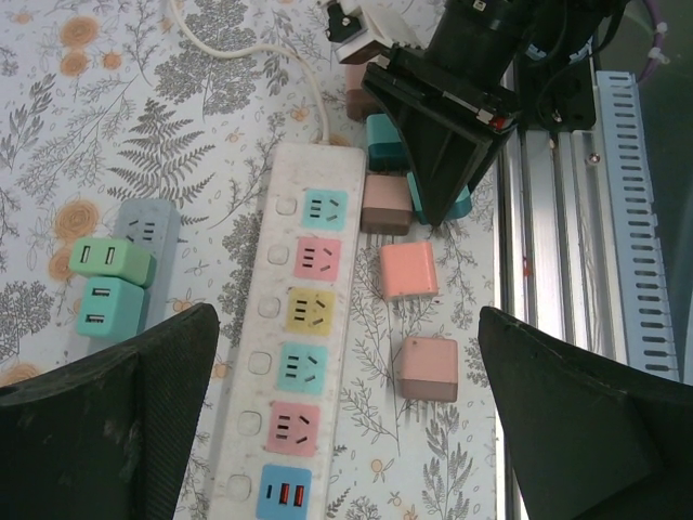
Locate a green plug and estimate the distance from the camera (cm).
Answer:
(109, 261), 29.1 cm

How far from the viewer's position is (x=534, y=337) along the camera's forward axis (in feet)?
0.351

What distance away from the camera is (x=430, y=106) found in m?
0.285

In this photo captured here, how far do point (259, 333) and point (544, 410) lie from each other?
0.807ft

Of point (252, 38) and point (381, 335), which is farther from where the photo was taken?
point (252, 38)

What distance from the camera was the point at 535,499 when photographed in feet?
0.333

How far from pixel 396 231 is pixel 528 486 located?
0.264 meters

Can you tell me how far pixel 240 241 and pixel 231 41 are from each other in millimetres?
220

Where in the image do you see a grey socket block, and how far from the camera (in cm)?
[153,222], 34.8 cm

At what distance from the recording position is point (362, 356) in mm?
340

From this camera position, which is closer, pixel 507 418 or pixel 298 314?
pixel 507 418

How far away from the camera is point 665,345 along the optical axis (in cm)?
33.6

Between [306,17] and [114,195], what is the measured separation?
266mm

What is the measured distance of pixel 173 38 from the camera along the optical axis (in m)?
0.437

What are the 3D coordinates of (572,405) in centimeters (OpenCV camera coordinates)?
(4.6, 2.9, 8.4)

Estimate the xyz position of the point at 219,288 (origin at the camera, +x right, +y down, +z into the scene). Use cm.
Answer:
(-10.4, 2.4, 35.9)

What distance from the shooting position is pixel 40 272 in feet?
1.202

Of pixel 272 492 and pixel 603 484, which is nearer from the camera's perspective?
pixel 603 484

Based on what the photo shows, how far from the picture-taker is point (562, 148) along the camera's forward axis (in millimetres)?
390
